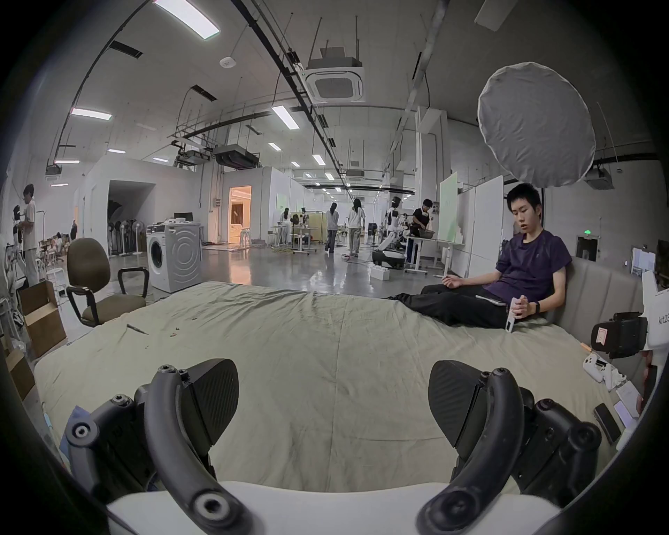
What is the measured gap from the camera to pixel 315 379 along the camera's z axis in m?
0.417

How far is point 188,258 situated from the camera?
82.59 inches

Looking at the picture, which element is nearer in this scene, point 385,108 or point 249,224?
point 385,108

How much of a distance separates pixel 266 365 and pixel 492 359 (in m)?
0.665

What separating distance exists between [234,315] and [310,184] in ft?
24.207

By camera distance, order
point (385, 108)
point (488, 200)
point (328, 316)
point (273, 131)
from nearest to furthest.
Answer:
1. point (328, 316)
2. point (488, 200)
3. point (385, 108)
4. point (273, 131)

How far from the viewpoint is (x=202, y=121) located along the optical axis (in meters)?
4.509

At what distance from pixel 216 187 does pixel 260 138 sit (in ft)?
8.233

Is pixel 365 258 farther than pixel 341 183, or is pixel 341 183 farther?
pixel 341 183

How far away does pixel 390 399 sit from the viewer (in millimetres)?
354

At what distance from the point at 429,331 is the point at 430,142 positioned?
655.9 centimetres

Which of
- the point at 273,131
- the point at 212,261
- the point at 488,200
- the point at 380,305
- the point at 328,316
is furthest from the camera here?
the point at 273,131

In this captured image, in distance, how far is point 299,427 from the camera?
27.8cm

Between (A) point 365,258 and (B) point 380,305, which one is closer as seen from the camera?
(B) point 380,305

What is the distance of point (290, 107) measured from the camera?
3.658 m

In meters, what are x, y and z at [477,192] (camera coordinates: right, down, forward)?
(2.500, -1.337, 2.743)

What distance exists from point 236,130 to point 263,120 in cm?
110.0

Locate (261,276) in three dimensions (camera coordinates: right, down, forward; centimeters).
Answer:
(-126.9, 13.8, 330.4)

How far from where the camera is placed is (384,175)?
7010 mm

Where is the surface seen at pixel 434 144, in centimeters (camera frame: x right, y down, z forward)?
(313.4, -389.2, 494.4)

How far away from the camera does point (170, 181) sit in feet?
15.987

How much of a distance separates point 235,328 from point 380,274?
9.305ft

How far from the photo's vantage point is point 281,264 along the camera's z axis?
4237 millimetres
